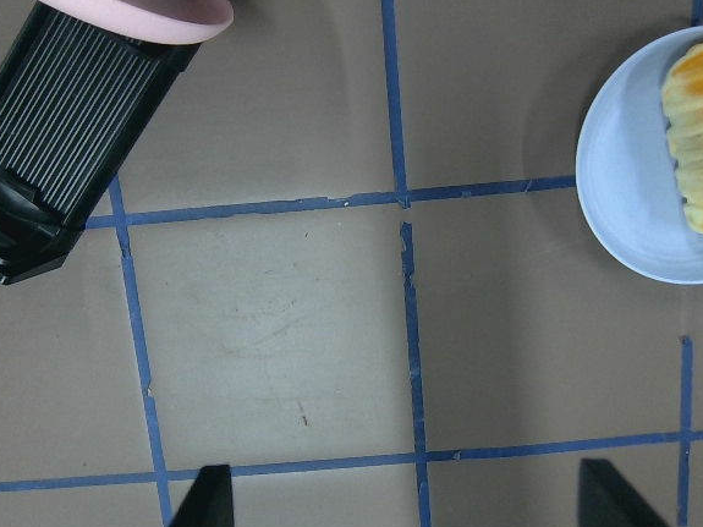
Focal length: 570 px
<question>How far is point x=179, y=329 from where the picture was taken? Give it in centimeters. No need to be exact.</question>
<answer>Roughly 50 centimeters</answer>
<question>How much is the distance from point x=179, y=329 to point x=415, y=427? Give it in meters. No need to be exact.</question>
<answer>Roughly 0.23 meters</answer>
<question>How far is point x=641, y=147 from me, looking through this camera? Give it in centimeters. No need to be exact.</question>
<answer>Roughly 46 centimeters</answer>
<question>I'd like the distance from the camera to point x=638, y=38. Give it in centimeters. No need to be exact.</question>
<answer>Roughly 45 centimeters</answer>
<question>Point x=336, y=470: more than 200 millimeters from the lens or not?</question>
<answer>Yep</answer>
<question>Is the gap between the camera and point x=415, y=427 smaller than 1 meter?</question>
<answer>Yep</answer>
